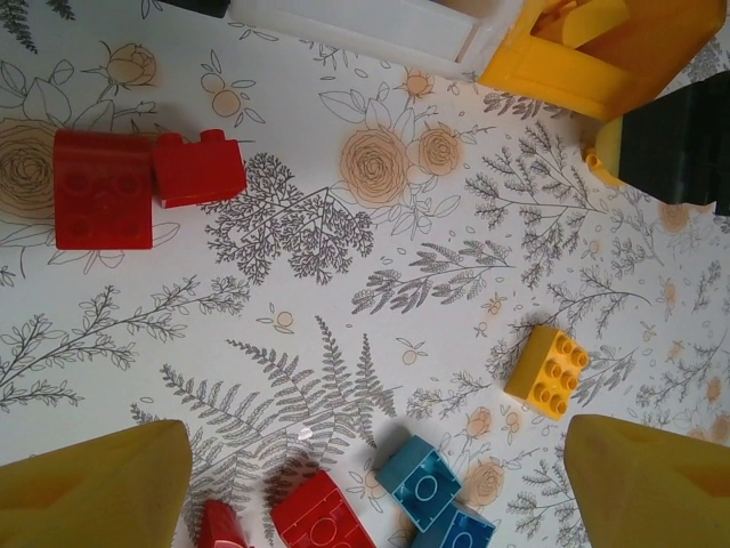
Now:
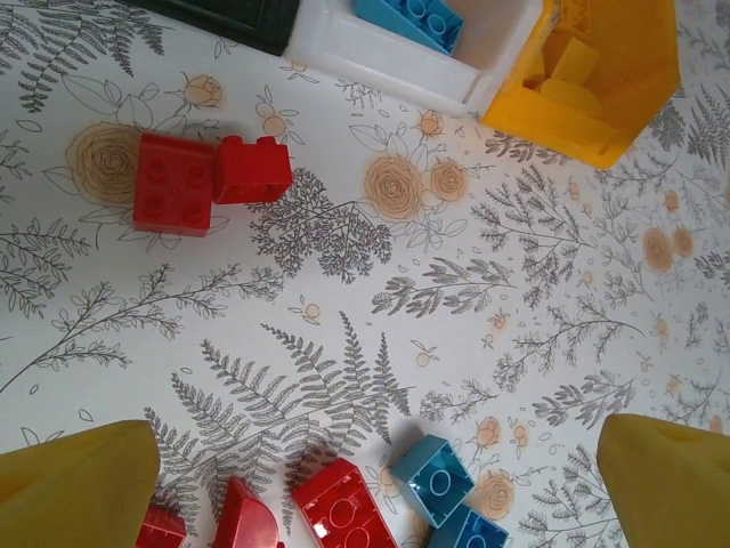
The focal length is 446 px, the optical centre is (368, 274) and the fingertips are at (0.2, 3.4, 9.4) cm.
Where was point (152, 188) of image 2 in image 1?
[75, 209]
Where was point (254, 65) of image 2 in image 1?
[195, 24]
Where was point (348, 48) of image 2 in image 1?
[310, 4]
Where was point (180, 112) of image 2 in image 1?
[105, 96]
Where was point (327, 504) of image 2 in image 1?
[308, 525]
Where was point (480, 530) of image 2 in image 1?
[467, 526]
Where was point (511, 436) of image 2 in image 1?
[503, 424]
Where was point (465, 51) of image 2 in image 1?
out of view
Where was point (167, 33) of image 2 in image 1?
out of view
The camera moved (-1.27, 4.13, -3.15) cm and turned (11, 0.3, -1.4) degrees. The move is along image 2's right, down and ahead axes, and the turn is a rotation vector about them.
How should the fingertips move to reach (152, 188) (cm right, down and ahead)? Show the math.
Match in image 1: (75, 209)
Lens distortion: small
Without the rotation = (75, 209) rotated by (-11, -0.3, 1.4) degrees = (75, 288)
Disparity in y = 288 − 188 = 100 px
Pixels from centre = 288 − 274 = 14 px
Depth = (focal length × move down − pixels from centre × move ahead) ÷ disparity = (446 × 4.13 − 14 × (-3.15)) ÷ 100 = (1841.98 − (-44.1)) ÷ 100 = 1886.08 ÷ 100 = 18.9 cm
Right of the camera = (x − centre x) × depth ÷ focal length = (152 − 368) × 18.9 ÷ 446 = -9.2 cm
Down from the camera = (y − centre y) × depth ÷ focal length = (188 − 274) × 18.9 ÷ 446 = -3.6 cm
From the fingertips = (right, down, depth) − fingertips = (-9.2, -3.6, 18.9) − (0.2, 3.4, 9.4) = (-9.4, -7.0, 9.5) cm
Between the fingers? no
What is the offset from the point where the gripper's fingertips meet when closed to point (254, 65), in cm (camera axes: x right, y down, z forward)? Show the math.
Match in image 1: (195, 24)
Lens distortion: small
Without the rotation = (195, 24) rotated by (-11, -0.3, 1.4) degrees = (211, 123)
Disparity in y = 123 − 65 = 58 px
Pixels from centre = 123 − 274 = -151 px
Depth = (focal length × move down − pixels from centre × move ahead) ÷ disparity = (446 × 4.13 − (-151) × (-3.15)) ÷ 58 = (1841.98 − 475.65) ÷ 58 = 1366.33 ÷ 58 = 23.6 cm
Right of the camera = (x − centre x) × depth ÷ focal length = (254 − 368) × 23.6 ÷ 446 = -6.0 cm
Down from the camera = (y − centre y) × depth ÷ focal length = (65 − 274) × 23.6 ÷ 446 = -11.1 cm
From the fingertips = (right, down, depth) − fingertips = (-6.0, -11.1, 23.6) − (0.2, 3.4, 9.4) = (-6.2, -14.5, 14.2) cm
Between the fingers? no
